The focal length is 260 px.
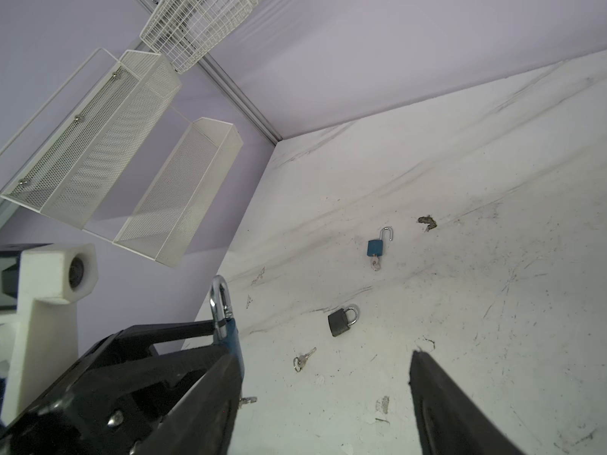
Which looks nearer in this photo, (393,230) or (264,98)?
(393,230)

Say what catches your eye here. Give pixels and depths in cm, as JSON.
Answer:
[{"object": "grey shut padlock", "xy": [340, 319], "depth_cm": 39.8}, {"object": "small blue padlock", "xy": [376, 248], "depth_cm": 41.8}, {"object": "loose key", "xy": [304, 359], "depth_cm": 42.1}]

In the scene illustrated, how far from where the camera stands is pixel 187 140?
655mm

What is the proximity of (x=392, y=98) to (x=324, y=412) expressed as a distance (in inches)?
23.19

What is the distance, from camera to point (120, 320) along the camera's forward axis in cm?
59.7

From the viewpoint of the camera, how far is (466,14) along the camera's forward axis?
385 mm

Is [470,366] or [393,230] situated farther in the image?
[393,230]

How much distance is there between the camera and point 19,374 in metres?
0.147

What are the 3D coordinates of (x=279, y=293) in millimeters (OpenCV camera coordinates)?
(-47, 123, 524)

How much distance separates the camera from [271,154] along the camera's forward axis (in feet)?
2.864

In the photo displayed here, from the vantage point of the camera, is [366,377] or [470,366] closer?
[470,366]

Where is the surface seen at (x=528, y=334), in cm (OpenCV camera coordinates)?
(24.3, 10.8, 26.1)

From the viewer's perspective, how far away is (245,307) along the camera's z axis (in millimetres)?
569

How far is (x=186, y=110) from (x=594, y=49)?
81.5 cm

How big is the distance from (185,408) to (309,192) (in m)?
0.558

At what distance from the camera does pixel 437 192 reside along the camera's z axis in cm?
40.2

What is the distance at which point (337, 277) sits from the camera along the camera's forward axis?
45.1 cm

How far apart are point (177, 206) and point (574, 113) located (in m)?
0.752
